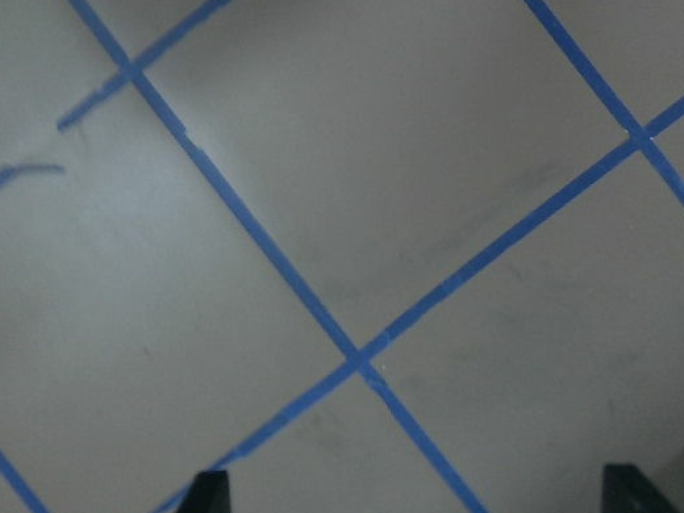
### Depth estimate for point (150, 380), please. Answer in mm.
423 millimetres

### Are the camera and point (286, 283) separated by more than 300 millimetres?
yep

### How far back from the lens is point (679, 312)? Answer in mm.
392 millimetres

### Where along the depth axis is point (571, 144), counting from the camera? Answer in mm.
395 millimetres

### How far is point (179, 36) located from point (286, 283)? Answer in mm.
181 millimetres

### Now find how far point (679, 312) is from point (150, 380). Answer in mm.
359 millimetres

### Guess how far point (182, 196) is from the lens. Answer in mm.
417 millimetres

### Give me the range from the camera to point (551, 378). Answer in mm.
401 millimetres

